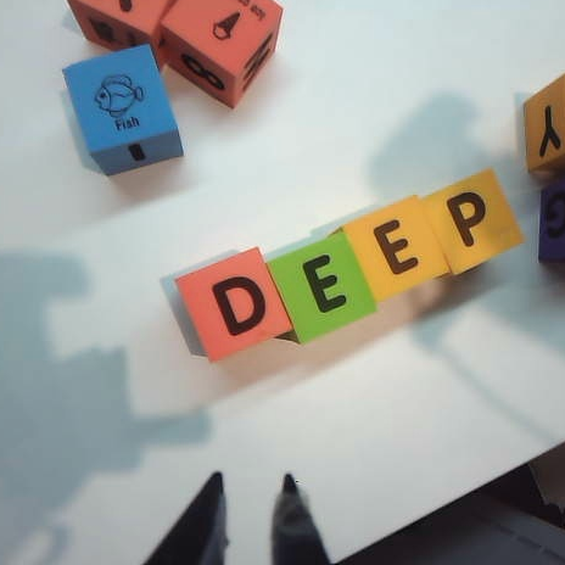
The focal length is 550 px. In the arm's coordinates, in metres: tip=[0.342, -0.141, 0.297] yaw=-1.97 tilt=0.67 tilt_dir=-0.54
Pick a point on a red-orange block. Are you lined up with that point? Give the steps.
Red-orange block: at (231, 300)
Going straight down, the gripper lands at: (245, 396)
Offset right in the picture ≈ -0.009 m
Offset up in the picture ≈ 0.056 m
Picture right, in the arm's axes = (cos(yaw), sin(yaw)) = (cos(-1.97), sin(-1.97)) = (-0.389, -0.921)
Picture up, in the arm's axes = (-sin(yaw), cos(yaw)) = (0.921, -0.389)
Move = offset right × picture right + offset up × picture up = -0.009 × (-0.389, -0.921) + 0.056 × (0.921, -0.389) = (0.055, -0.013) m
Target = tip + move = (0.342, -0.141) + (0.055, -0.013) = (0.397, -0.154) m
Distance to move = √(0.055² + (-0.013)²) = 0.057 m
Lined up (within 0.02 m)? 0.057 ≥ 0.02, so no
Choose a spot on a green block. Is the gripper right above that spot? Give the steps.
Green block: at (318, 278)
Going straight down, the gripper lands at: (245, 396)
Offset right in the picture ≈ 0.039 m
Offset up in the picture ≈ 0.070 m
Picture right, in the arm's axes = (cos(yaw), sin(yaw)) = (cos(-1.97), sin(-1.97)) = (-0.389, -0.921)
Picture up, in the arm's axes = (-sin(yaw), cos(yaw)) = (0.921, -0.389)
Move = offset right × picture right + offset up × picture up = 0.039 × (-0.389, -0.921) + 0.070 × (0.921, -0.389) = (0.049, -0.063) m
Target = tip + move = (0.342, -0.141) + (0.049, -0.063) = (0.391, -0.204) m
Distance to move = √(0.049² + (-0.063)²) = 0.080 m
Lined up (within 0.02 m)? 0.080 ≥ 0.02, so no
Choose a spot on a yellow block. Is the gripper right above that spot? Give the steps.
Yellow block: at (470, 214)
Going straight down, the gripper lands at: (245, 396)
Offset right in the picture ≈ 0.130 m
Offset up in the picture ≈ 0.112 m
Picture right, in the arm's axes = (cos(yaw), sin(yaw)) = (cos(-1.97), sin(-1.97)) = (-0.389, -0.921)
Picture up, in the arm's axes = (-sin(yaw), cos(yaw)) = (0.921, -0.389)
Move = offset right × picture right + offset up × picture up = 0.130 × (-0.389, -0.921) + 0.112 × (0.921, -0.389) = (0.053, -0.163) m
Target = tip + move = (0.342, -0.141) + (0.053, -0.163) = (0.395, -0.304) m
Distance to move = √(0.053² + (-0.163)²) = 0.171 m
Lined up (within 0.02 m)? 0.171 ≥ 0.02, so no
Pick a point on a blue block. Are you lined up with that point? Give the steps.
Blue block: at (116, 89)
Going straight down, the gripper lands at: (245, 396)
Offset right in the picture ≈ -0.077 m
Offset up in the picture ≈ 0.167 m
Picture right, in the arm's axes = (cos(yaw), sin(yaw)) = (cos(-1.97), sin(-1.97)) = (-0.389, -0.921)
Picture up, in the arm's axes = (-sin(yaw), cos(yaw)) = (0.921, -0.389)
Move = offset right × picture right + offset up × picture up = -0.077 × (-0.389, -0.921) + 0.167 × (0.921, -0.389) = (0.184, 0.006) m
Target = tip + move = (0.342, -0.141) + (0.184, 0.006) = (0.526, -0.135) m
Distance to move = √(0.184² + 0.006²) = 0.184 m
Lined up (within 0.02 m)? 0.184 ≥ 0.02, so no
